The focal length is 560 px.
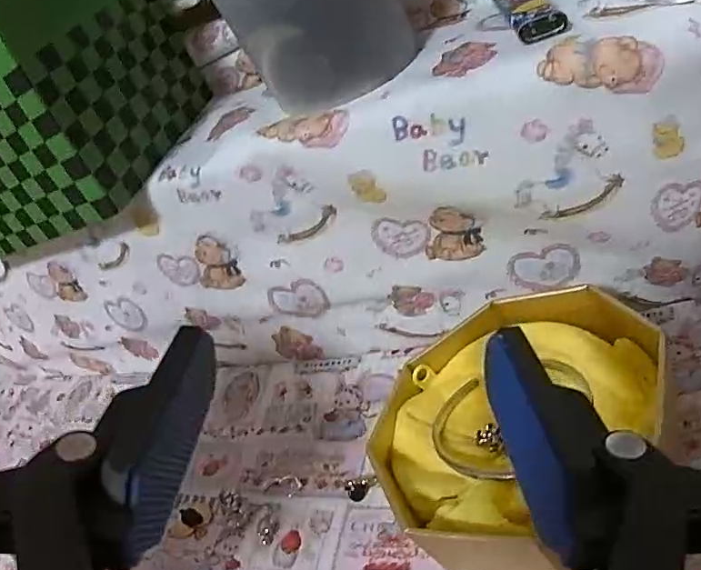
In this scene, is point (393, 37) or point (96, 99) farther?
point (96, 99)

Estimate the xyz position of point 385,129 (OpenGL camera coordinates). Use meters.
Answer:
(0.014, 0.063, -0.220)

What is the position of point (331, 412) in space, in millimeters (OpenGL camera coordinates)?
(-10, -70, -299)

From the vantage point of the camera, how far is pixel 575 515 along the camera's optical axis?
0.07 m

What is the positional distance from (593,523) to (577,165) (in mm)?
167

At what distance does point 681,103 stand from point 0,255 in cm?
38.8

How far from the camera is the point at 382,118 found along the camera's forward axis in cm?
21.9

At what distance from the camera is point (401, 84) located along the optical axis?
0.23 m

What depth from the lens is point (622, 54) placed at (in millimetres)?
174

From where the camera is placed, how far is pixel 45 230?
28.5 cm

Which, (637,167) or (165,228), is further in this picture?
(165,228)

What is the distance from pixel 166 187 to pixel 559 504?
24.7cm

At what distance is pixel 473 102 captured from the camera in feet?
0.67

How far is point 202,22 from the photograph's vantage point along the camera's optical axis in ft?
1.05

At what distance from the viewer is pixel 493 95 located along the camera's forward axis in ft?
0.66

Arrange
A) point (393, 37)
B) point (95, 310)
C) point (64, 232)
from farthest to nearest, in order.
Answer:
point (95, 310) > point (64, 232) > point (393, 37)

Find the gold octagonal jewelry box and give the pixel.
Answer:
(538, 548)

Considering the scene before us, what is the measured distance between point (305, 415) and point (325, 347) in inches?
1.83
